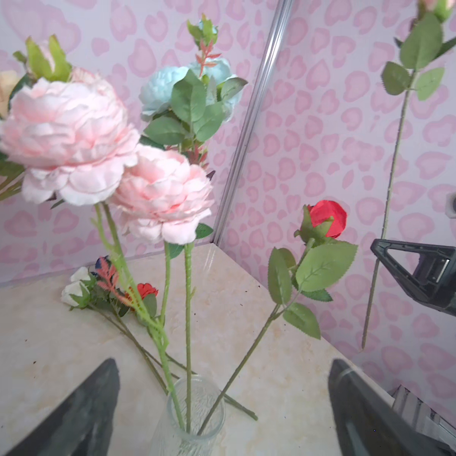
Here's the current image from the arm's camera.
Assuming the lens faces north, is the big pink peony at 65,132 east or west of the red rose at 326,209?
west
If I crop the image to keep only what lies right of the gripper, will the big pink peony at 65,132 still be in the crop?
no
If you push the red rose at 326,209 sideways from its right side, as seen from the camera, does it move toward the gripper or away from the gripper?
toward the gripper
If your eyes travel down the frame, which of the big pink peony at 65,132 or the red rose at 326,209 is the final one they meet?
the red rose
